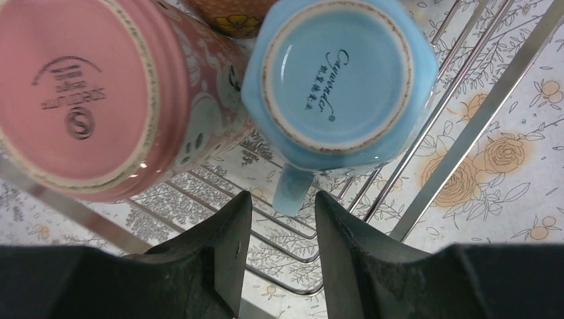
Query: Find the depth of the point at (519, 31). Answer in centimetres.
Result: 19.3 centimetres.
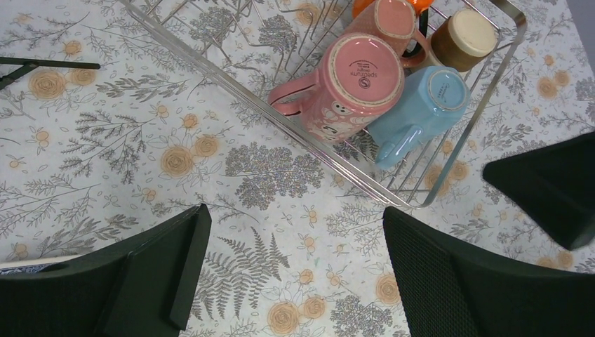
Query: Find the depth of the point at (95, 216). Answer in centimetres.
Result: 35.4 centimetres.
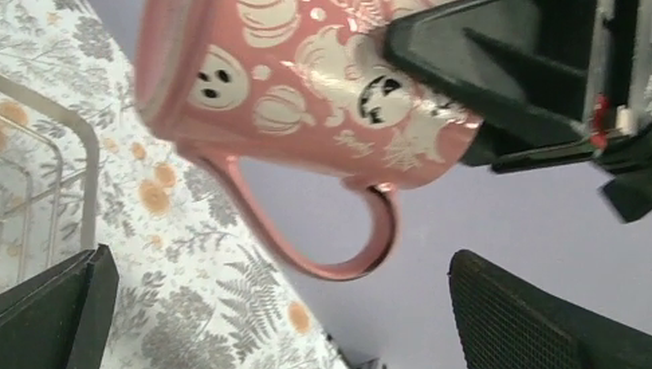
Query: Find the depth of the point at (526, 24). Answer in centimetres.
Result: 22.2 centimetres.
